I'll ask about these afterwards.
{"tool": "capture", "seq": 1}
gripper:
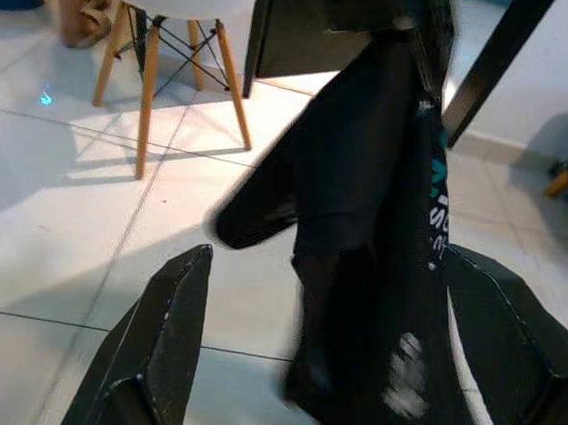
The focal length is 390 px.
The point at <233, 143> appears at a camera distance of 115 cm.
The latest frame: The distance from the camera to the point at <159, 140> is 109 cm.
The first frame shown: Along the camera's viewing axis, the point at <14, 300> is 77 cm out.
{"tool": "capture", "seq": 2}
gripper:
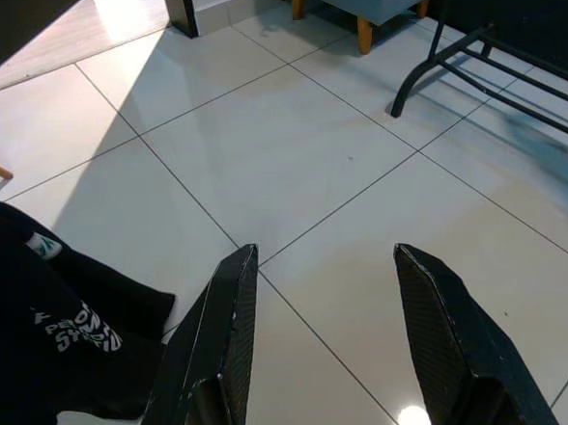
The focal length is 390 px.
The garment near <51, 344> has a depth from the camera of 33 cm.
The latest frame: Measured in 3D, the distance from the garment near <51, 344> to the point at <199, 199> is 60 cm.
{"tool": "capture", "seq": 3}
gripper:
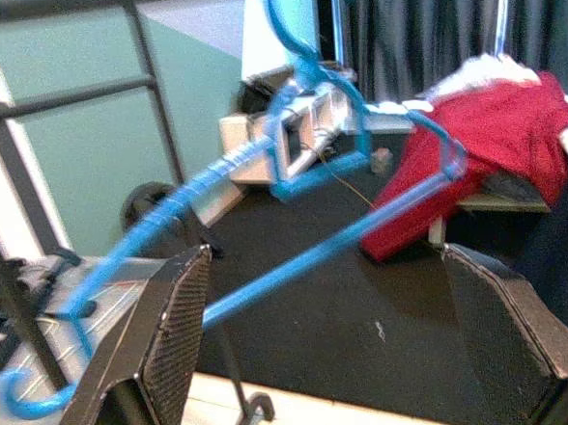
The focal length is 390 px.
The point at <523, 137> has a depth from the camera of 115 cm.
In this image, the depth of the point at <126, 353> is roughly 7 cm.
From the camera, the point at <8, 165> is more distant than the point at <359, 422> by 15 cm.
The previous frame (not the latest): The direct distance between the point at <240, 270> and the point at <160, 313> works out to 72 cm.
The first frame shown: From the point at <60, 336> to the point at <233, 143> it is 66 cm.
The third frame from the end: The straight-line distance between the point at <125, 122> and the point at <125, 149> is 12 cm.
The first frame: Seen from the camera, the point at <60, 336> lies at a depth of 75 cm.
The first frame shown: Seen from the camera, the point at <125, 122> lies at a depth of 112 cm.
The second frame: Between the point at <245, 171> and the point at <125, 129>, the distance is 37 cm.
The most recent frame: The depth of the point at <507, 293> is 8 cm.
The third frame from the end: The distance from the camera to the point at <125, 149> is 105 cm.
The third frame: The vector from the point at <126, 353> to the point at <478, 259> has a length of 8 cm.
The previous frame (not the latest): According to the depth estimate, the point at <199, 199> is 92 cm from the camera.
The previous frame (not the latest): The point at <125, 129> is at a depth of 105 cm.
